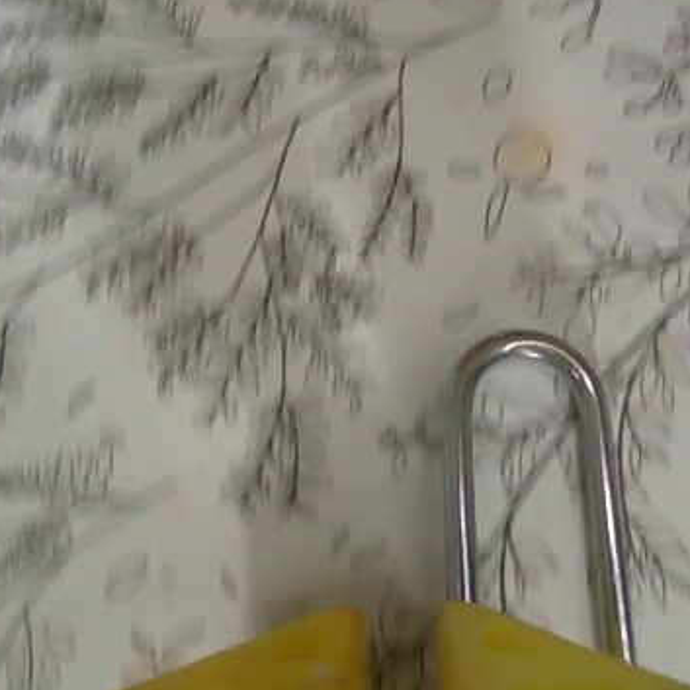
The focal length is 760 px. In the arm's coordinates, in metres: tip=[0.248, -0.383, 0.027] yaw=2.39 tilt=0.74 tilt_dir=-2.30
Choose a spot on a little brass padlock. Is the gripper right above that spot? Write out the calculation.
Little brass padlock: pixel (464, 483)
Going straight down, the gripper lands at: (403, 639)
Error right in the picture ≈ 0.009 m
Error up in the picture ≈ 0.021 m
Picture right, in the arm's axes = (cos(yaw), sin(yaw)) = (cos(2.39), sin(2.39)) = (-0.731, 0.683)
Picture up, in the arm's axes = (-sin(yaw), cos(yaw)) = (-0.683, -0.731)
Move = error right × picture right + error up × picture up = 0.009 × (-0.731, 0.683) + 0.021 × (-0.683, -0.731) = (-0.021, -0.009) m
New position = tip + move = (0.248, -0.383) + (-0.021, -0.009) = (0.227, -0.392) m
Length of the move = √((-0.021)² + (-0.009)²) = 0.023 m
Lined up (within 0.02 m)? 0.023 ≥ 0.02, so no
